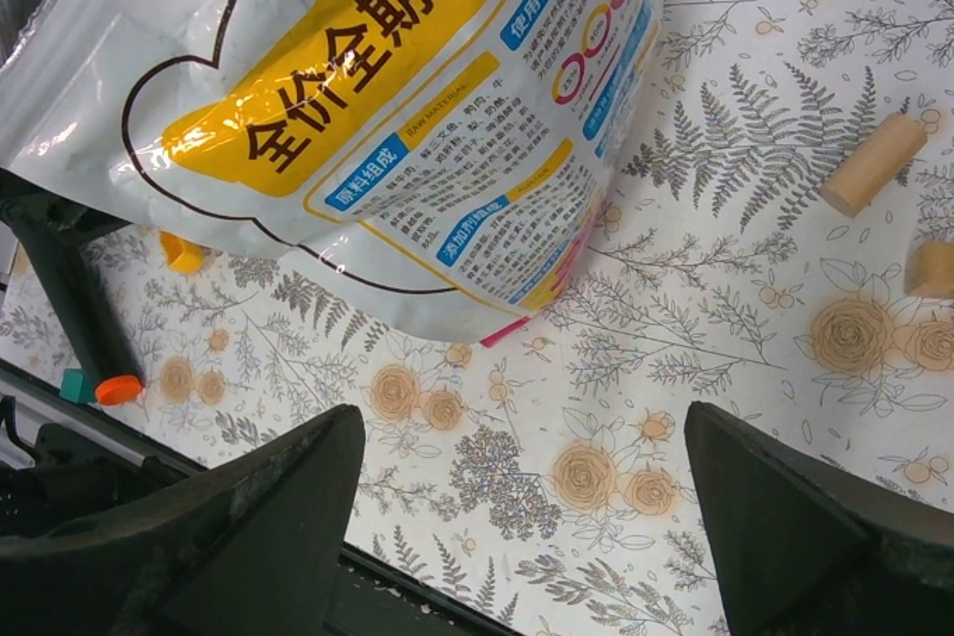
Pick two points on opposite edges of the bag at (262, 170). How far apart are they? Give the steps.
Physical size ≈ 21.5 cm
Opposite edges: (13, 170), (612, 170)
Size in pixels = 612 - 13 = 599 px
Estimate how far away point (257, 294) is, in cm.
48.2
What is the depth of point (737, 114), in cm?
35.9
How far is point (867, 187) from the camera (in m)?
0.314
